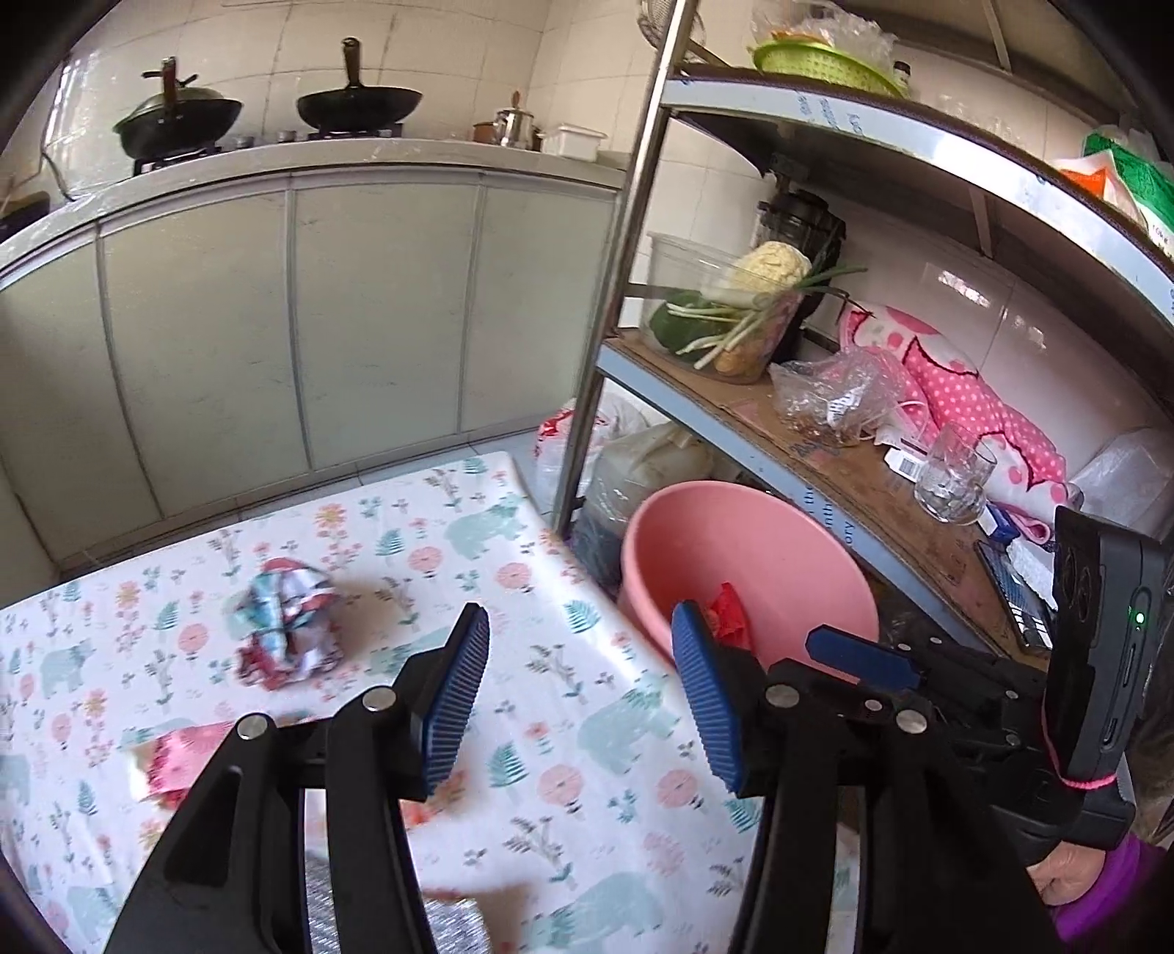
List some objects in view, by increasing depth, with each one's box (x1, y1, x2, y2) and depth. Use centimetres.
glass mug: [914, 423, 996, 525]; 35.3 cm
pink plastic bucket: [619, 481, 879, 668]; 41.3 cm
crumpled plastic wrapper: [769, 347, 901, 447]; 41.6 cm
cauliflower: [702, 241, 812, 307]; 47.6 cm
clear plastic container: [641, 235, 803, 383]; 50.1 cm

